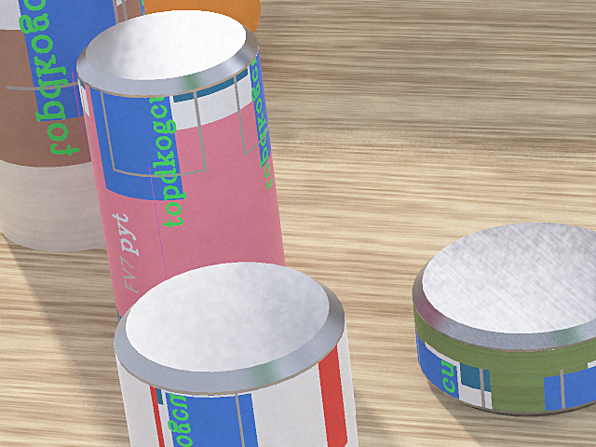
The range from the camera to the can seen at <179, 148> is 767 millimeters.
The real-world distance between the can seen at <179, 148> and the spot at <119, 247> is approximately 54 millimeters.
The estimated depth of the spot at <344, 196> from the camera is 925 millimeters.
